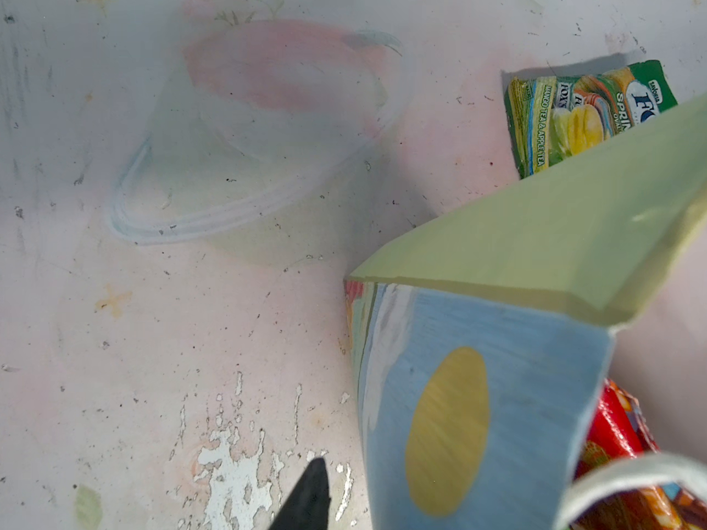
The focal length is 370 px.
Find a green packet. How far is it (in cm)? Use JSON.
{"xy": [568, 113], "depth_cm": 33.2}
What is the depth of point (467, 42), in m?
0.352
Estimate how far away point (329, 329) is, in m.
0.302
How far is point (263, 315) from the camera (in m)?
0.292
